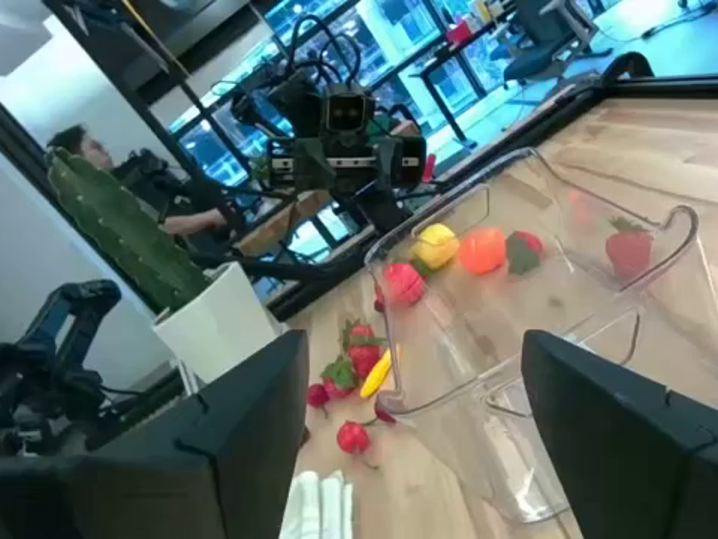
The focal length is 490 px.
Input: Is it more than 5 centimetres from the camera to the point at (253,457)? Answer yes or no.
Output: yes
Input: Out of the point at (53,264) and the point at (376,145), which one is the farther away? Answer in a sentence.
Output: Ranking the point at (53,264) and the point at (376,145) by depth, the farther comes out as the point at (53,264).
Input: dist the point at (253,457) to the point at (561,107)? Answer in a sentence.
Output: Taking depth into account, the point at (253,457) and the point at (561,107) are 79.8 centimetres apart.
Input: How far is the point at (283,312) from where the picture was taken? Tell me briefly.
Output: The point at (283,312) sits 78.8 centimetres from the camera.
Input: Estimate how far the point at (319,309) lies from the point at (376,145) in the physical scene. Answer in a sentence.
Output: Going straight from the point at (376,145) to the point at (319,309) covers 26.6 centimetres.
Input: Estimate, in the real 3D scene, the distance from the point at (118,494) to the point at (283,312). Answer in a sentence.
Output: The real-world distance between the point at (118,494) and the point at (283,312) is approximately 75.7 centimetres.
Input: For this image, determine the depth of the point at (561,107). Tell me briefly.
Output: The scene depth at the point at (561,107) is 74.1 centimetres.
